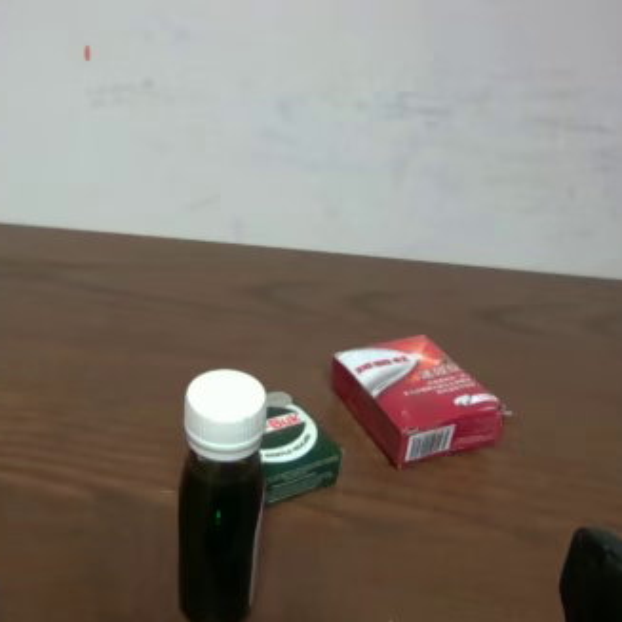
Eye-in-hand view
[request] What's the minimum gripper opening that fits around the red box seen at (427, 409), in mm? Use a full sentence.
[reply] The estimated width of the red box seen at (427, 409) is 75 mm.
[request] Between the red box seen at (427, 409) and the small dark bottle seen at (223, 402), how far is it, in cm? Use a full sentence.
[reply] From the small dark bottle seen at (223, 402) to the red box seen at (427, 409) it is 17.6 cm.
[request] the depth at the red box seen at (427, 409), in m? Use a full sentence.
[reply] In this image, the depth of the red box seen at (427, 409) is roughly 0.351 m.
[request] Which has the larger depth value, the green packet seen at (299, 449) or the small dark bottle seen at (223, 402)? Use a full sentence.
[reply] Between the green packet seen at (299, 449) and the small dark bottle seen at (223, 402), the object deeper in the scene is the green packet.
